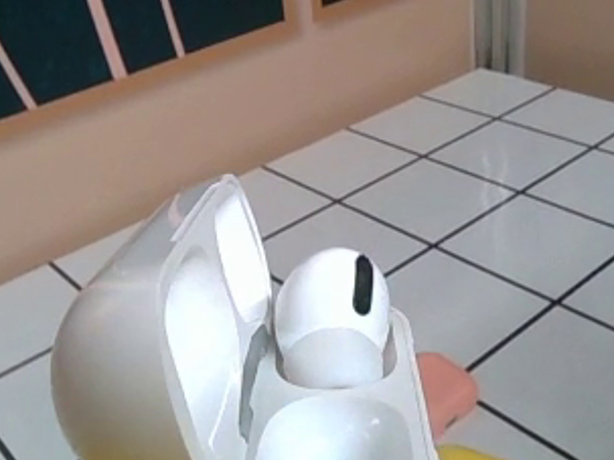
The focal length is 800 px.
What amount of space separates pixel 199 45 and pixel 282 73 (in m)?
0.094

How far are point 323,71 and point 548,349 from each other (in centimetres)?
36.9

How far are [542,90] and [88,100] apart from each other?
0.440 meters

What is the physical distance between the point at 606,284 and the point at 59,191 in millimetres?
389

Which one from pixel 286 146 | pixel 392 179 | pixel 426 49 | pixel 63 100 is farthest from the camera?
pixel 426 49

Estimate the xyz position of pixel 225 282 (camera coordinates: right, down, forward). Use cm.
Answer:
(-1.0, 0.6, 9.5)

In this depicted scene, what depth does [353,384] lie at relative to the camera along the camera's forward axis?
9.6 centimetres

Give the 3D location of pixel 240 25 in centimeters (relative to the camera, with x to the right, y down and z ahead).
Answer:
(-5.5, -16.9, 65.7)

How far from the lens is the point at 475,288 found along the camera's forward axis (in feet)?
1.692

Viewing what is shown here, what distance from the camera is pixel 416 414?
89mm

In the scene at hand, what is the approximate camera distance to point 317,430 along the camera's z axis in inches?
3.37

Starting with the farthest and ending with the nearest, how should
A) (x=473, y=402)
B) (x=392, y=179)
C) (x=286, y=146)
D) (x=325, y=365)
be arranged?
(x=286, y=146) → (x=392, y=179) → (x=473, y=402) → (x=325, y=365)

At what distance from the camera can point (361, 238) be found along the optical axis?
0.581m

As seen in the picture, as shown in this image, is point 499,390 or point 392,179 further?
point 392,179

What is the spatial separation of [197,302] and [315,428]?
19 millimetres

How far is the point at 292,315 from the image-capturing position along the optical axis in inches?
3.95

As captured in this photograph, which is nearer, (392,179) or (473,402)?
(473,402)

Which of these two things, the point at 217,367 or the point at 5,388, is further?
the point at 5,388

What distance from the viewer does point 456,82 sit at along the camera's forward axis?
826 millimetres

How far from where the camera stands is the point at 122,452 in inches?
2.70

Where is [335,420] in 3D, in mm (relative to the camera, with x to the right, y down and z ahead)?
(3, 20, 87)

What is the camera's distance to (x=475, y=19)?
85.7 cm

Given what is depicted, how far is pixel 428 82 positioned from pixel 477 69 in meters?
0.079
